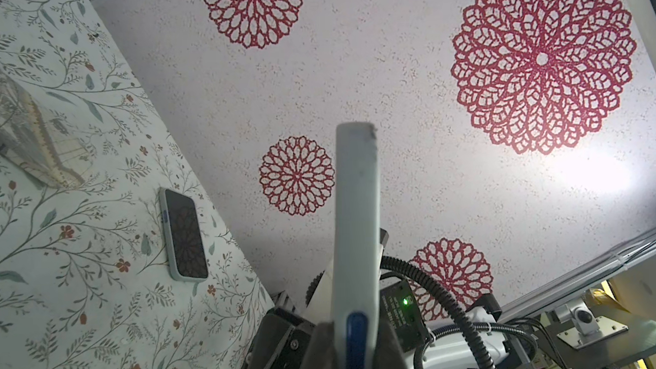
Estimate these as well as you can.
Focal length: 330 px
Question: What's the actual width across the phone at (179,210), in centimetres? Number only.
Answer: 6

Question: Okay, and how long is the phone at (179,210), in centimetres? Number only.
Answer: 14

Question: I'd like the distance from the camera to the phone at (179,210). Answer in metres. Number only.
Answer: 0.55

